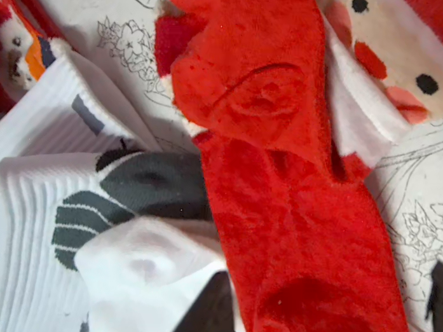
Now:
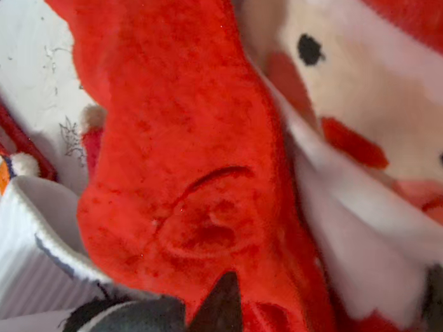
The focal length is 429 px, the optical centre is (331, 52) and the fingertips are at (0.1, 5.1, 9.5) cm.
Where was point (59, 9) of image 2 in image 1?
out of view
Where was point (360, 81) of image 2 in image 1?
[385, 28]
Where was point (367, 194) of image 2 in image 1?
[368, 92]
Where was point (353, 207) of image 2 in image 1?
[357, 99]
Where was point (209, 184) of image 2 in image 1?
[268, 70]
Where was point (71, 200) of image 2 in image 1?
[104, 77]
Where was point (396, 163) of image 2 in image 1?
[391, 77]
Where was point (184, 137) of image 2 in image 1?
[263, 38]
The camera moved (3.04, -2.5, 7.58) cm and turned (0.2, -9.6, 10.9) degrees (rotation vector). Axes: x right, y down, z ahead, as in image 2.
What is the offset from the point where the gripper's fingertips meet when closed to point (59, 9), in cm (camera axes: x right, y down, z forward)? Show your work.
Match in image 1: out of view, so can't triangulate
Depth by eye ≈ 13.5 cm
Right of the camera ≈ -8.5 cm
Down from the camera ≈ -1.2 cm
Offset = (right, down, depth) − fingertips = (-8.5, -1.2, 13.5) − (0.1, 5.1, 9.5) = (-8.6, -6.3, 4.0) cm
If I closed now, would that point be between the fingertips? no
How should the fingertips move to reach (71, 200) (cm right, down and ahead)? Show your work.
Match in image 1: (104, 77)
Lens distortion: small
With the camera's turn undone = (104, 77) rotated by (-0.2, 9.6, -10.9) degrees = (197, 110)
Parallax in x = 197 − 71 = 126 px
Pixels from centre = 197 − 331 = -134 px
Depth = (focal length × move right − pixels from centre × move ahead) ÷ parallax = (429 × 3.04 − (-134) × 7.58) ÷ 126 = (1304.16 − (-1015.72)) ÷ 126 = 2319.88 ÷ 126 = 18.4 cm
Right of the camera ≈ -11.1 cm
Down from the camera ≈ 5.9 cm
Offset = (right, down, depth) − fingertips = (-11.1, 5.9, 18.4) − (0.1, 5.1, 9.5) = (-11.2, 0.8, 8.9) cm
If I closed now, would that point be between the fingertips? no
